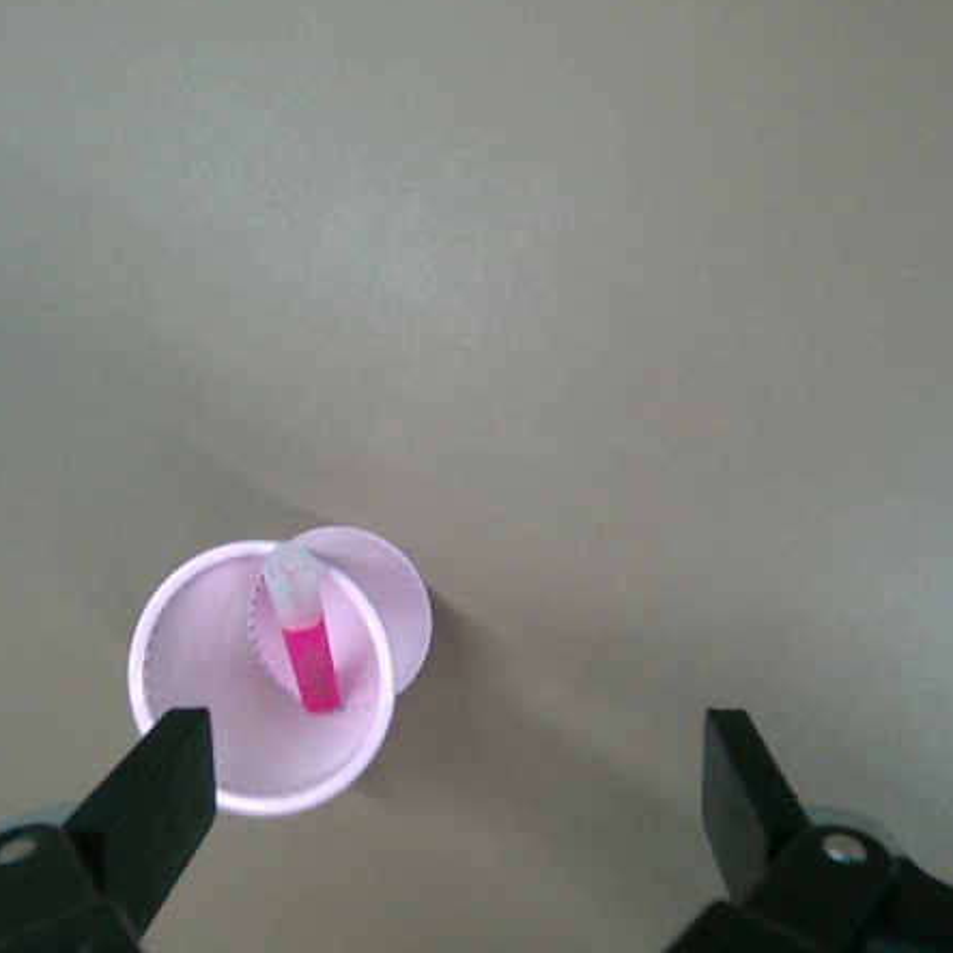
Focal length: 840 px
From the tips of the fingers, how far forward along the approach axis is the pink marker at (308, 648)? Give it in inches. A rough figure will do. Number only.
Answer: 5
